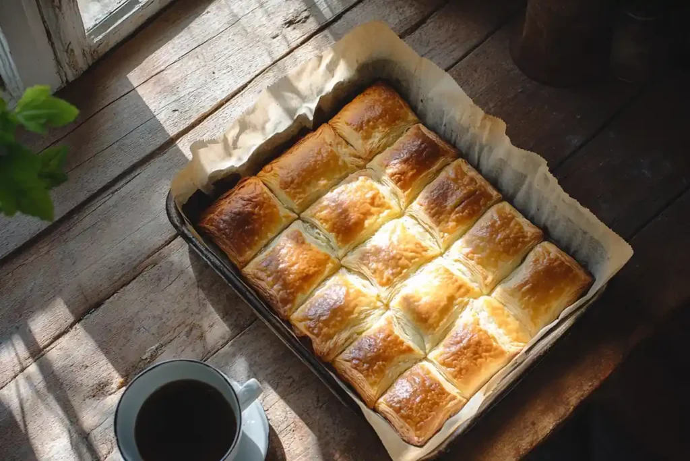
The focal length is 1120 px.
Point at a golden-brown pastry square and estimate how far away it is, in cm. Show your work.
Location: (309, 168)
Edge pixels: (271, 192), (348, 144)
Size in pixels = sqrt((348 - 271)**2 + (192 - 144)**2) = 91 px
True size ~ 7.2 cm
Distance from the camera = focal length * true size / size in pixels = 1120 * 7.2 / 91 = 88.6 cm
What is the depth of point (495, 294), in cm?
86.8
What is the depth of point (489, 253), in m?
0.874
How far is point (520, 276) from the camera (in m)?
0.867
